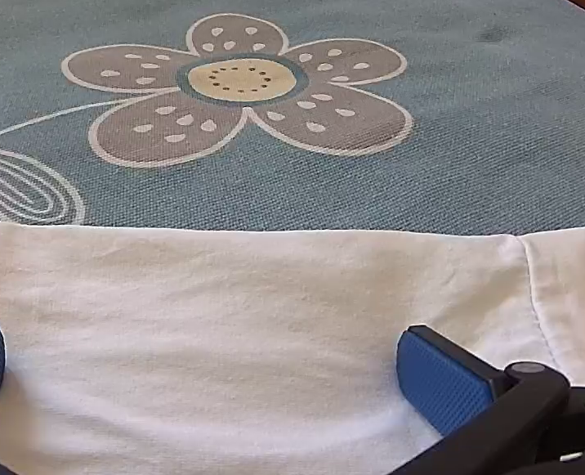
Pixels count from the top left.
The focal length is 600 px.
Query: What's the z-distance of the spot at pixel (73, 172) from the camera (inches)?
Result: Approx. 7.8 in
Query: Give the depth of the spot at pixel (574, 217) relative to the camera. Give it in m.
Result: Approx. 0.200 m
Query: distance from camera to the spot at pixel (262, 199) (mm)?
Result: Approx. 195 mm
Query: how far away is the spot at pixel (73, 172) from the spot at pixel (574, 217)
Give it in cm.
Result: Approx. 17.6 cm
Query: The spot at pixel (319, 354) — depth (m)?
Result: Approx. 0.145 m
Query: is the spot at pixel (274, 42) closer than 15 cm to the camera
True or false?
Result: False
